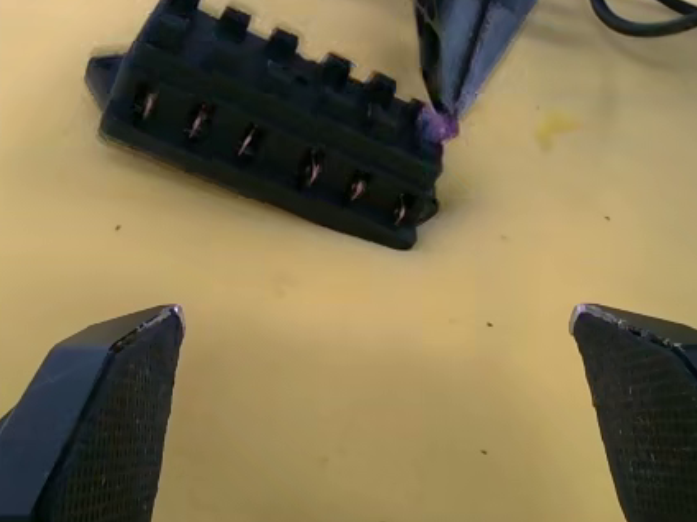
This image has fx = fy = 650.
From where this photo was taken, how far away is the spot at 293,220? 17.4 centimeters
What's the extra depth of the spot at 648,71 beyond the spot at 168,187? 9.3 centimeters
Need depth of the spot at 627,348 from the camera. 9.0 centimeters
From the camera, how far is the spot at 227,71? 16.0 centimeters
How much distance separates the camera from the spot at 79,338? 7.9 centimeters
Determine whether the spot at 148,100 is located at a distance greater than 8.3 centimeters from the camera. yes
